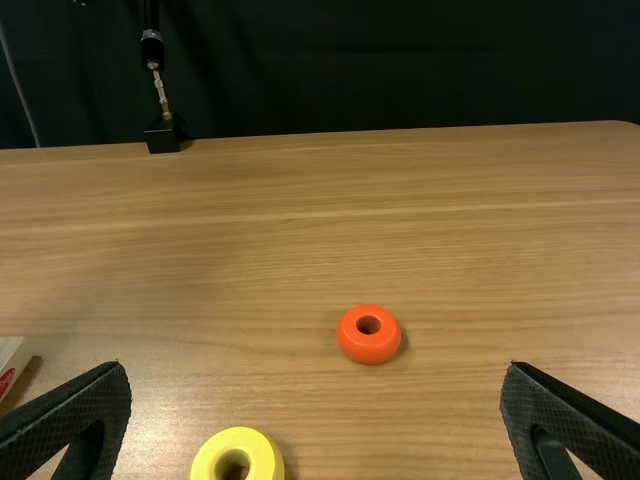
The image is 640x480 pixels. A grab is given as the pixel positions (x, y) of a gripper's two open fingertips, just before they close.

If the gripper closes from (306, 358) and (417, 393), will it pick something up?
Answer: No

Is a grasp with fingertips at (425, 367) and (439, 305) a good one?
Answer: No

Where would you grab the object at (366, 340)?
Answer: [[323, 337], [414, 344]]

